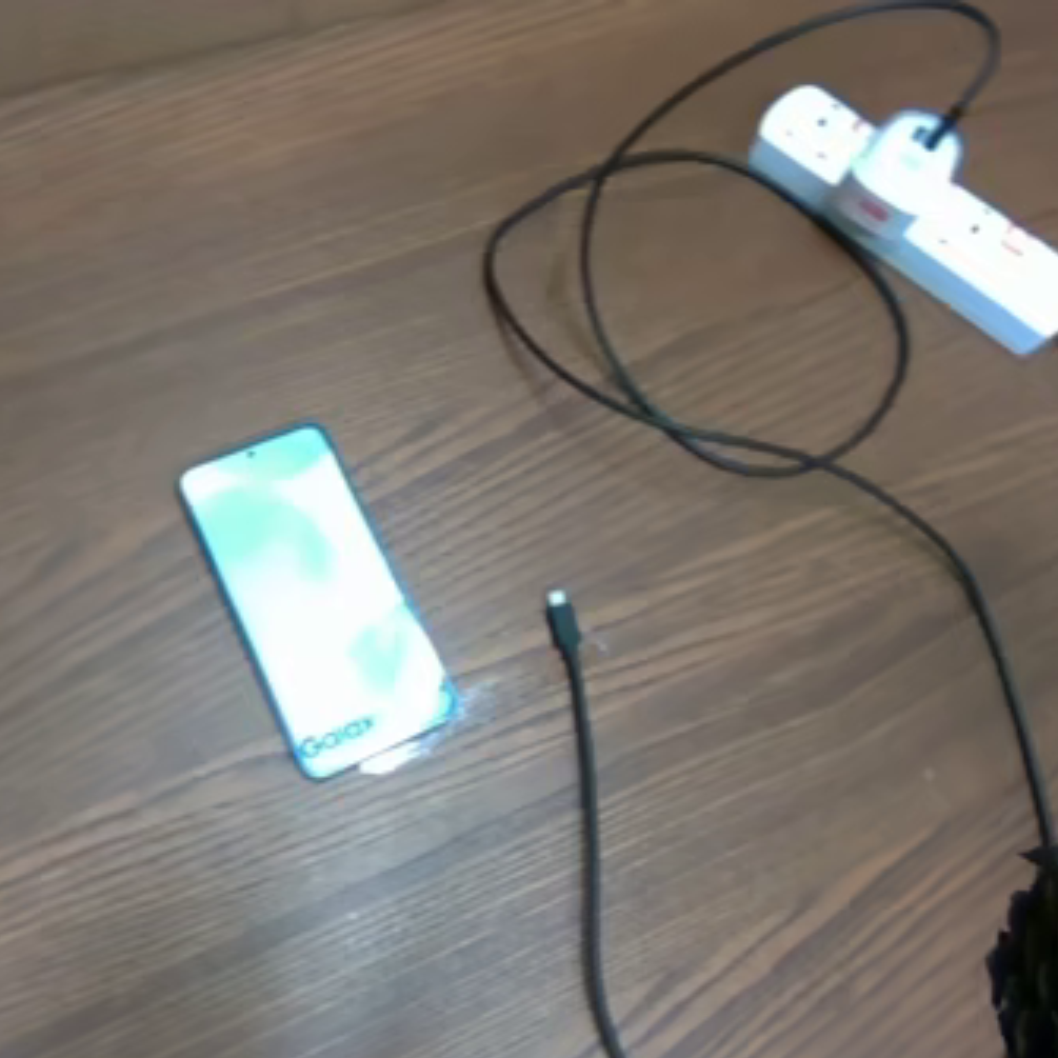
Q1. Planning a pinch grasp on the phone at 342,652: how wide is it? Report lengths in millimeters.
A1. 72 millimeters

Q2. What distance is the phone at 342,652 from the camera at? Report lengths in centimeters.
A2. 46.4 centimeters

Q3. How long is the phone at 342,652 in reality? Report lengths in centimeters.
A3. 16.0 centimeters

